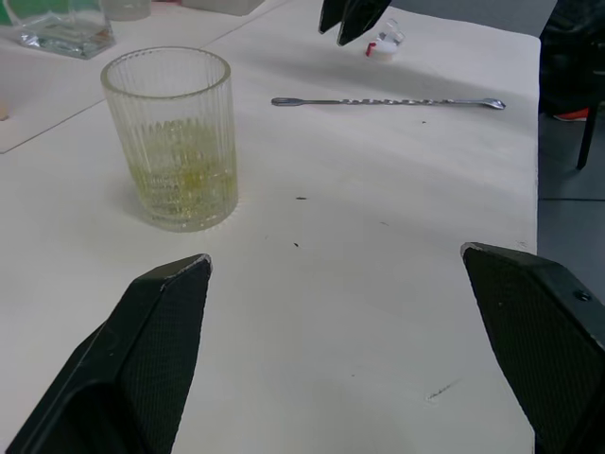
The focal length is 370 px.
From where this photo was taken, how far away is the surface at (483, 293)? 9.4 cm.
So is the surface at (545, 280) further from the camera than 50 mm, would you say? Yes.
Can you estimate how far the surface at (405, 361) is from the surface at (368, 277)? 5.5 cm.
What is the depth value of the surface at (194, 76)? 23.4 cm.
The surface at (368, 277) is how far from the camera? 22.5 cm.
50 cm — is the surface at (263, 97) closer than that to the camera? Yes.
